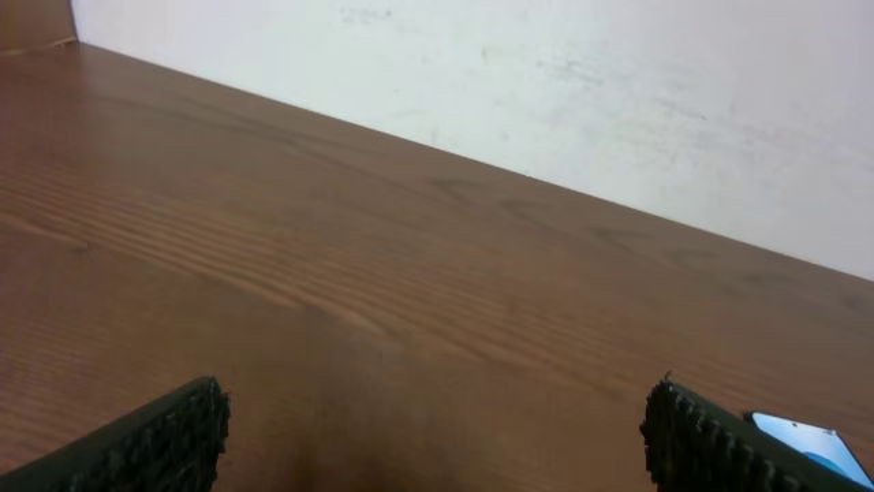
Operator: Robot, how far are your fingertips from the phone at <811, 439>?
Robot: Roughly 375 millimeters.
